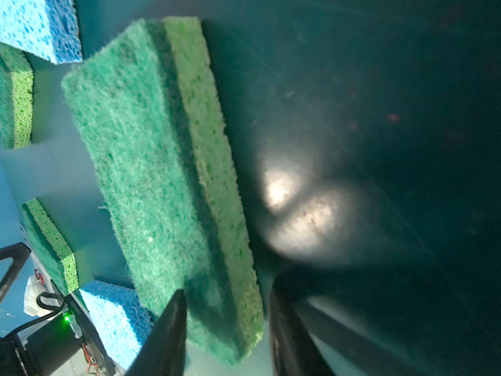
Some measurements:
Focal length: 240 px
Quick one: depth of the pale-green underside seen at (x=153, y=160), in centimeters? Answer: 7.9 cm
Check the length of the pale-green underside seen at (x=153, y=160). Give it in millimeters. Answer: 108 mm
